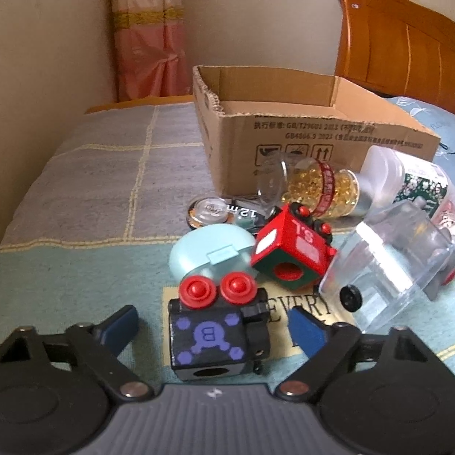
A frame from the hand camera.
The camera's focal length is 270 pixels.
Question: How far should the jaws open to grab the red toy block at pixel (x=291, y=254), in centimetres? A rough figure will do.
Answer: 5 cm

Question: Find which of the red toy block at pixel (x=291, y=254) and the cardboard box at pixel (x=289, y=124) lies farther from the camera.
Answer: The cardboard box

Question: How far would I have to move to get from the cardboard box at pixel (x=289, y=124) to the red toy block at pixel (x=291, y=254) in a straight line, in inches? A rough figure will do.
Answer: 4 in

